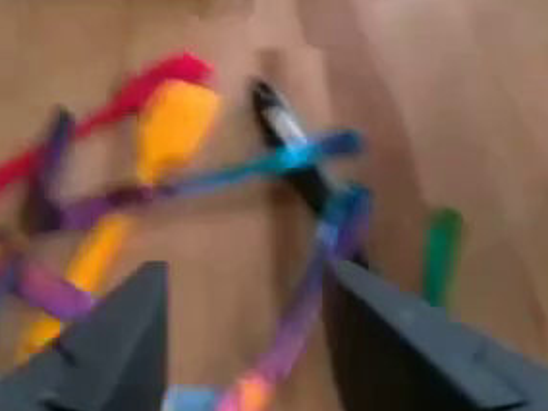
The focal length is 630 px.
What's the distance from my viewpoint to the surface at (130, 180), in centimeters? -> Approximately 37.2 centimeters
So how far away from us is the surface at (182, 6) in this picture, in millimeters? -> Approximately 468 millimeters
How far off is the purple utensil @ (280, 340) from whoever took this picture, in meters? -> Approximately 0.301 meters
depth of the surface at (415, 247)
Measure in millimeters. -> Approximately 347 millimeters
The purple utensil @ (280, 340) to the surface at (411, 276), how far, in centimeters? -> Approximately 8.1 centimeters
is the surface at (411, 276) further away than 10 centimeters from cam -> Yes
